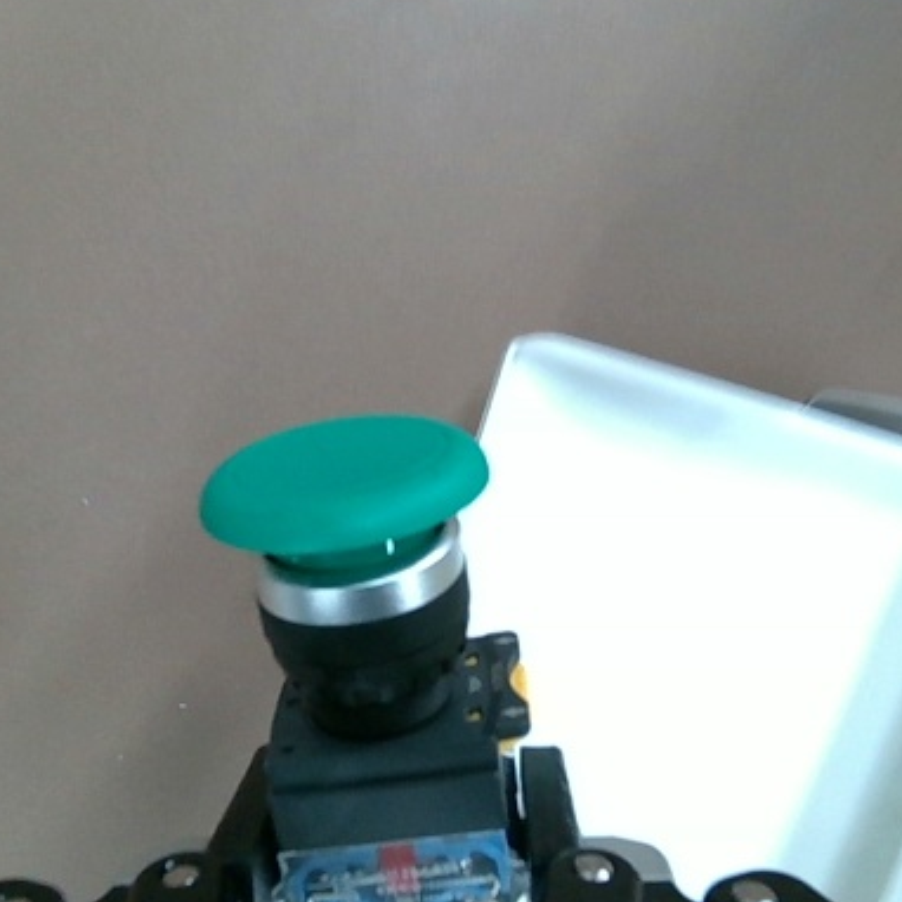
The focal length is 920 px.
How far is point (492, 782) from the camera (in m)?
0.13
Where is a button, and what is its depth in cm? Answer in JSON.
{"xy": [348, 508], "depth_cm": 12.1}
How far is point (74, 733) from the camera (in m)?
0.38
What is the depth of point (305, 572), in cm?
12.5
